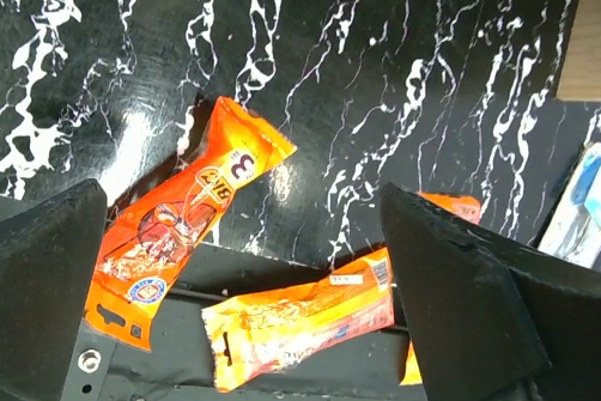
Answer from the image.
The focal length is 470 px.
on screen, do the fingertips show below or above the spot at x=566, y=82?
The fingertips appear below the spot at x=566, y=82 in the photo.
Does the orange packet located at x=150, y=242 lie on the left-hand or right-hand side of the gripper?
Relative to my fingers, the orange packet located at x=150, y=242 is on my left.
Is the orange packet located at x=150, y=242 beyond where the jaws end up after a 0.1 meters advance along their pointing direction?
No
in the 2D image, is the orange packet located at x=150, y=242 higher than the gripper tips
No.
